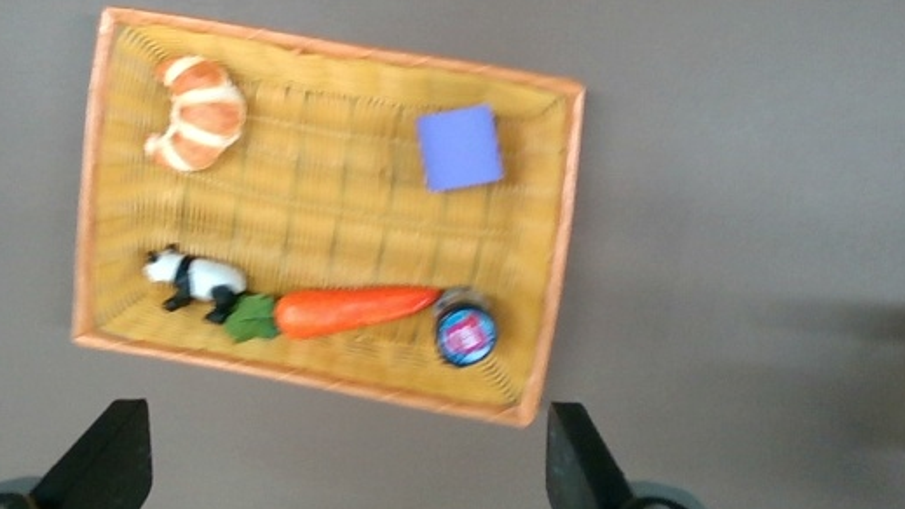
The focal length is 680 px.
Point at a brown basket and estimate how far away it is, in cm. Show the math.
Location: (318, 201)
Endpoints: (82, 177), (566, 255)
Size in the image = √((566 − 82)² + (255 − 177)²) = 490 px
True size ≈ 40.1 cm
Depth = focal length × true size ÷ size in the image = 680 × 40.1 ÷ 490 = 55.6 cm
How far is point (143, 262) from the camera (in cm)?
61.6
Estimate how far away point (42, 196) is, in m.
0.63
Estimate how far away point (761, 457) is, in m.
0.61
